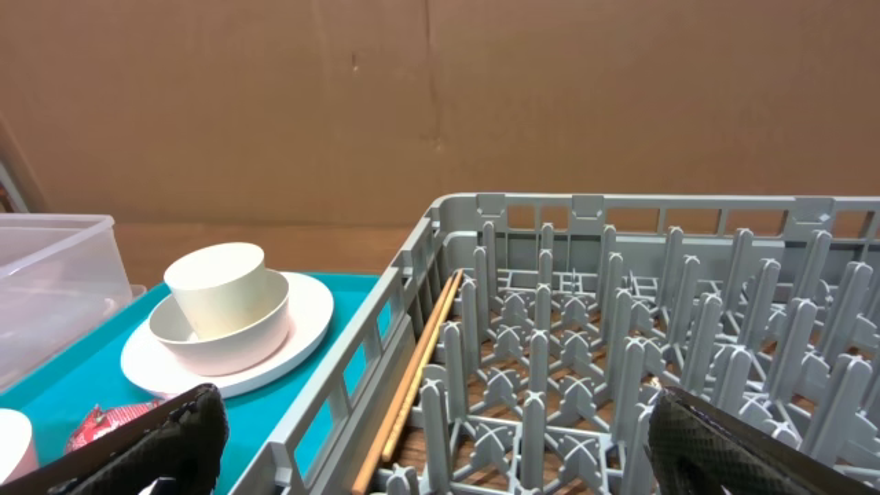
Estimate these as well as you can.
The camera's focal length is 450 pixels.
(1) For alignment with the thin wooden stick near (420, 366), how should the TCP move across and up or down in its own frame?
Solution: left by 0.5 in, down by 6.2 in
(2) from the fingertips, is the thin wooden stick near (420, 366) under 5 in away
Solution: no
